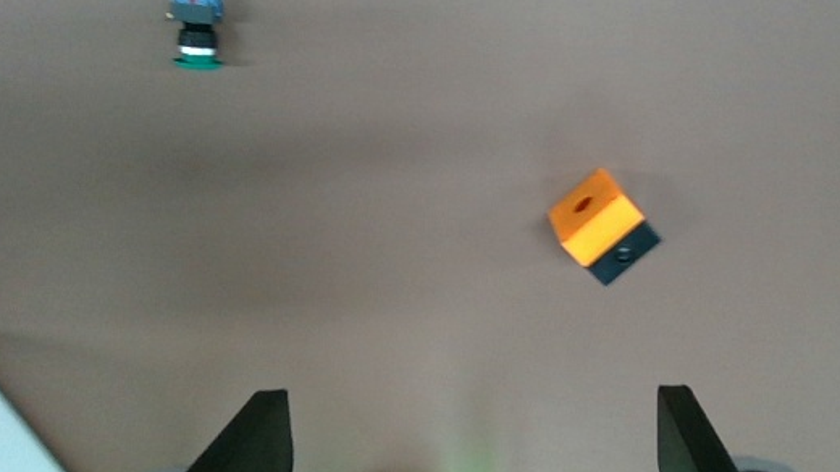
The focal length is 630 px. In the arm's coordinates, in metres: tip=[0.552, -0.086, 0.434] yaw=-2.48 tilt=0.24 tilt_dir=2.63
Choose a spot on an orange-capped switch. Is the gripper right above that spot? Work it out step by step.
Orange-capped switch: at (603, 231)
Where the gripper would land: (452, 76)
Error right in the image: about 0.131 m
Error up in the image: about -0.133 m
Image right, in the arm's axes = (cos(yaw), sin(yaw)) = (cos(-2.48), sin(-2.48)) = (-0.789, -0.614)
Image up, in the arm's axes = (-sin(yaw), cos(yaw)) = (0.614, -0.789)
Move = error right * image right + error up * image up = 0.131 * (-0.789, -0.614) + (-0.133) * (0.614, -0.789) = (-0.185, 0.025) m
Goal = tip + move = (0.552, -0.086) + (-0.185, 0.025) = (0.367, -0.061) m
Distance to move = sqrt((-0.185)^2 + 0.025^2) = 0.187 m
Lined up (within 0.02 m)? 0.187 >= 0.02, so no
